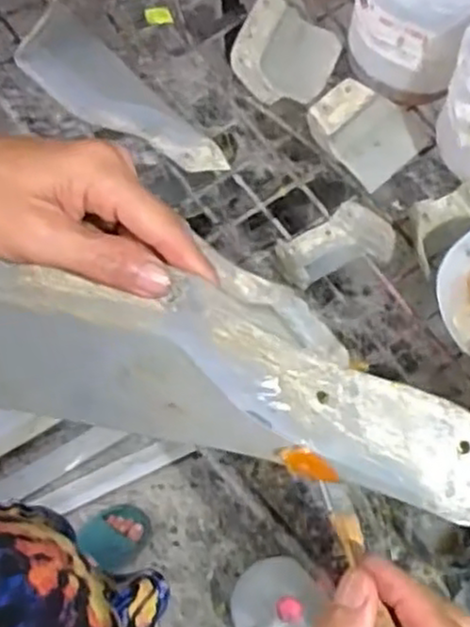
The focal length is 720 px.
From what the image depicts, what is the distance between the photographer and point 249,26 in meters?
0.920

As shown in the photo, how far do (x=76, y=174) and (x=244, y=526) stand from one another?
1.308 meters

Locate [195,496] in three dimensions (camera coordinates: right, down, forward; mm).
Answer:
(-85, 395, 1524)

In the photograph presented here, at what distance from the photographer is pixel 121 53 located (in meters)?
0.957

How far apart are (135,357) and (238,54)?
678 millimetres

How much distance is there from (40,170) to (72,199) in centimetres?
1.8

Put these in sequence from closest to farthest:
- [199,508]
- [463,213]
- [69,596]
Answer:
[69,596], [463,213], [199,508]

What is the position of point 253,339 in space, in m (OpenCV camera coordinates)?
(0.008, 0.012, 0.320)

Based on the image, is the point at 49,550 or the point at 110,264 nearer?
the point at 110,264

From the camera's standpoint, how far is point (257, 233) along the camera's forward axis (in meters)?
0.891

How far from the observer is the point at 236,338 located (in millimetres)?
324

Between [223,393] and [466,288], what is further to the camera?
[466,288]

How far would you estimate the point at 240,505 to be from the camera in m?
1.516

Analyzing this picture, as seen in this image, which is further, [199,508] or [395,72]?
[199,508]

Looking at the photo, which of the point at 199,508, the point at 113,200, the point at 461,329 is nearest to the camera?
the point at 113,200

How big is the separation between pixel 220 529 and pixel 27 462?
43.9 centimetres

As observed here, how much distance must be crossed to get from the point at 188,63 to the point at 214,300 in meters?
0.719

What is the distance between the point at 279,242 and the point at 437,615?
1.984 ft

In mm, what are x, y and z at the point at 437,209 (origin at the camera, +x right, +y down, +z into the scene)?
(241, -122, 886)

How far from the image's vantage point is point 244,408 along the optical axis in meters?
0.339

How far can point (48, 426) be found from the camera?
1.562 m

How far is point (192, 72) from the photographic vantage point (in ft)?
3.162

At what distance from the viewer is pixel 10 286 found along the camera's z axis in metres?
0.342
